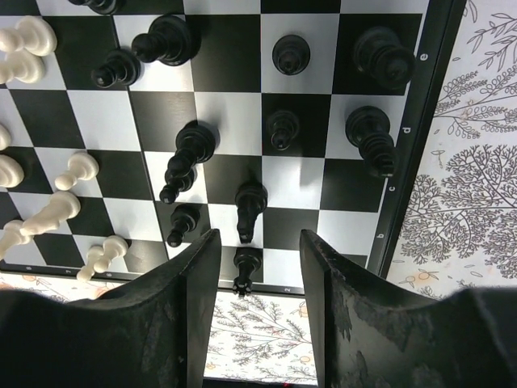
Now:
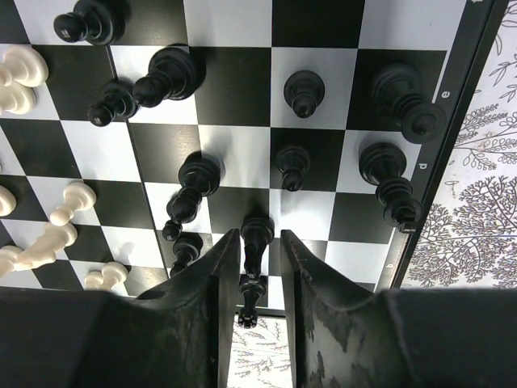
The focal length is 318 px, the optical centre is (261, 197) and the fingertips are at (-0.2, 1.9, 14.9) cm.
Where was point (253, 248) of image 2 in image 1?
[247, 214]
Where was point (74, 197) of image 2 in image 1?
[78, 165]
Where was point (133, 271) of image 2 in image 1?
[133, 245]
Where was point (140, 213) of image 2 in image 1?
[140, 184]
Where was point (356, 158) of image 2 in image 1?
[343, 123]
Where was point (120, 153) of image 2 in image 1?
[122, 122]
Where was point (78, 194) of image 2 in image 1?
[82, 162]
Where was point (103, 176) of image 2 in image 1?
[106, 146]
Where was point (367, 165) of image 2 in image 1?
[352, 127]
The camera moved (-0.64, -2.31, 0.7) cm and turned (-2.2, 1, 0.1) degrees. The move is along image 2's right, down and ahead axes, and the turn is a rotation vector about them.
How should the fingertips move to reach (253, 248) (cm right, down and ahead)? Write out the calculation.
In image 1: (247, 214)
Lens distortion: small
Without the rotation = (247, 214) rotated by (2.2, -1, -0.1) degrees = (241, 202)
Disparity in y = 202 - 248 = -46 px
Pixels from centre = 202 - 197 = 5 px
Depth = (focal length × move down - pixels from centre × move ahead) / disparity = (318 × (-2.31) - 5 × 0.7) / (-46) = (-734.58 - 3.5) / (-46) = -738.08 / (-46) = 16.0 cm
Right of the camera = (x - centre x) × depth / focal length = (253 - 261) × 16.0 / 318 = -0.4 cm
Down from the camera = (y - centre y) × depth / focal length = (248 - 197) × 16.0 / 318 = 2.6 cm
Offset = (right, down, depth) - fingertips = (-0.4, 2.6, 16.0) - (-0.2, 1.9, 14.9) = (-0.2, 0.7, 1.1) cm
Between the fingers? maybe
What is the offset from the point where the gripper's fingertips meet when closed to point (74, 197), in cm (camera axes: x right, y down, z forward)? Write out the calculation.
In image 1: (78, 165)
Lens distortion: small
Without the rotation = (78, 165) rotated by (2.2, -1, -0.1) degrees = (70, 153)
Disparity in y = 153 - 197 = -44 px
Pixels from centre = 153 - 197 = -44 px
Depth = (focal length × move down - pixels from centre × move ahead) / disparity = (318 × (-2.31) - (-44) × 0.7) / (-44) = (-734.58 - (-30.8)) / (-44) = -703.78 / (-44) = 16.0 cm
Right of the camera = (x - centre x) × depth / focal length = (74 - 261) × 16.0 / 318 = -9.4 cm
Down from the camera = (y - centre y) × depth / focal length = (197 - 197) × 16.0 / 318 = 0.0 cm
Offset = (right, down, depth) - fingertips = (-9.4, 0.0, 16.0) - (-0.2, 1.9, 14.9) = (-9.2, -1.9, 1.1) cm
Between the fingers? no
